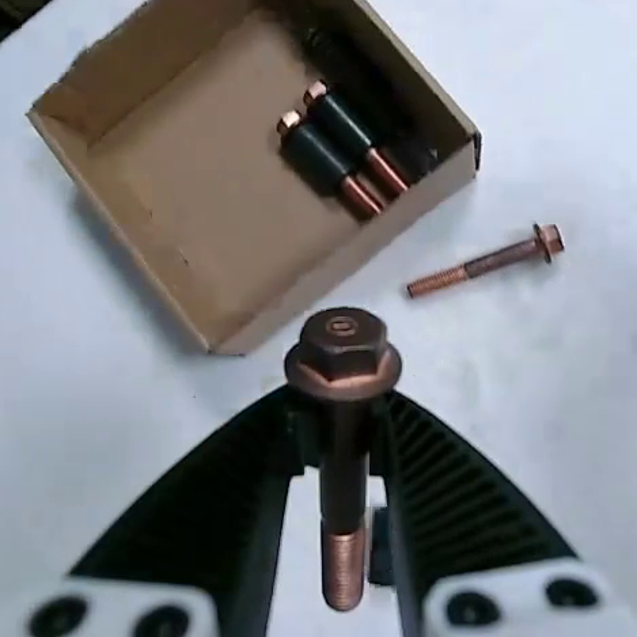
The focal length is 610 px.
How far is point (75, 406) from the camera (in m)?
0.33
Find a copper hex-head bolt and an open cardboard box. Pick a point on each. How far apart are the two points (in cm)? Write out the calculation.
Copper hex-head bolt: at (344, 454), depth ≈ 12.8 cm
Open cardboard box: at (167, 175), depth ≈ 33.1 cm
Difference in the image plane ≈ 14.6 cm
Depth difference = 33.1 − 12.8 = 20.3 cm
Distance = √(difference in the image plane² + depth difference²) = √(14.6² + 20.3²) = 25.0 cm
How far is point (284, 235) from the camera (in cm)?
31.6
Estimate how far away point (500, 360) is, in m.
0.29
